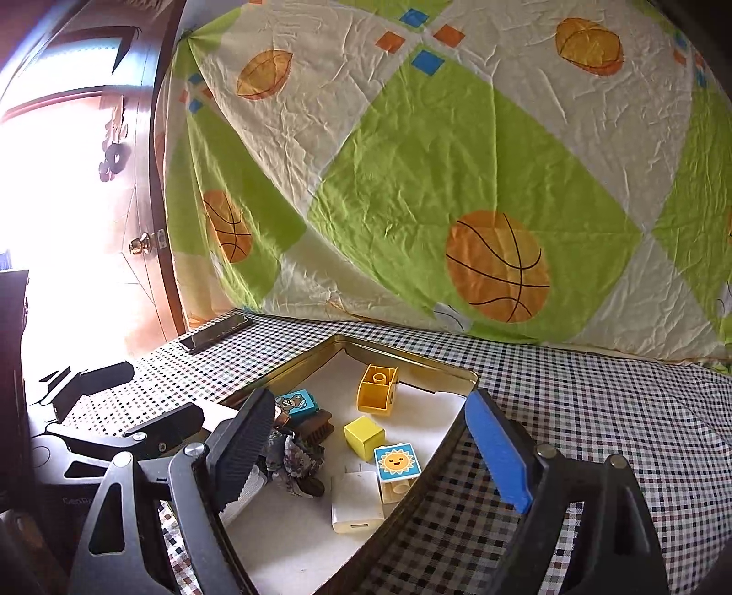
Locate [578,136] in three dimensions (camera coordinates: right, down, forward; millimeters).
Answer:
(279, -237, 237)

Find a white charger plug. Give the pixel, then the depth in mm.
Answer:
(357, 504), 170 mm

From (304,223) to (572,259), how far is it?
1.422 feet

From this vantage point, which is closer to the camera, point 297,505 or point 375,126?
point 297,505

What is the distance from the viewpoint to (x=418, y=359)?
1.032ft

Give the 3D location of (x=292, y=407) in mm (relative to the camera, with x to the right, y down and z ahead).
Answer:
(-77, 91, 262)

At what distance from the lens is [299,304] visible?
1.765 feet

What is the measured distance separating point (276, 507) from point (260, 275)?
1.469 ft

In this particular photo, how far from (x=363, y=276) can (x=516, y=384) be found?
0.953 ft

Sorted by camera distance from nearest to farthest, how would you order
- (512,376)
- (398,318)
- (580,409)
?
1. (580,409)
2. (512,376)
3. (398,318)

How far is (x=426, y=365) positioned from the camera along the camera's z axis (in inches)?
12.23

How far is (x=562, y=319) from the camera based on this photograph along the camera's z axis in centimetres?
34.2

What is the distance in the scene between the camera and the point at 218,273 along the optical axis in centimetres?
58.5

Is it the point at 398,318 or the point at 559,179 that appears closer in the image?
the point at 559,179

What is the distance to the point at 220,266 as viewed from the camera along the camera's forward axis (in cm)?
56.8

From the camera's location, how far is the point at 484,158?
1.001 ft

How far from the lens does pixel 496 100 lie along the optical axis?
264 millimetres

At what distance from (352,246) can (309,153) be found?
172 millimetres
